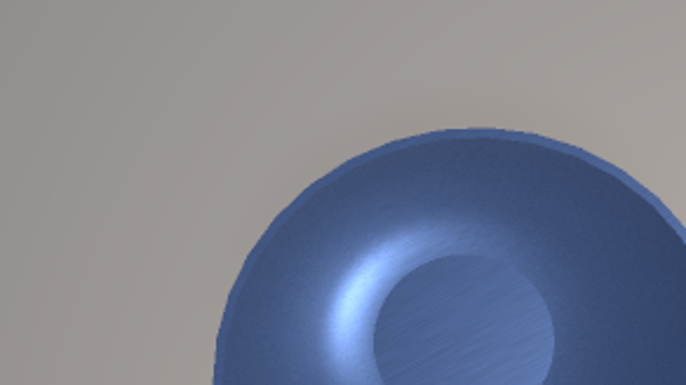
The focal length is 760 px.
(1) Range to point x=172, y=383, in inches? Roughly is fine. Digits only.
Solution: 12
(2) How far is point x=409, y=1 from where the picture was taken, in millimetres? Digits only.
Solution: 281
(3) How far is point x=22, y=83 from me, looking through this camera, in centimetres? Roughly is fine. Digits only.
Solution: 30
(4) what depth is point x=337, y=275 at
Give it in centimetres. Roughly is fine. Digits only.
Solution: 28
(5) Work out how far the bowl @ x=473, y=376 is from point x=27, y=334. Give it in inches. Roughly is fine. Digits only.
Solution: 7
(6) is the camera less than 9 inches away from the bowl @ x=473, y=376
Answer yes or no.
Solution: No.
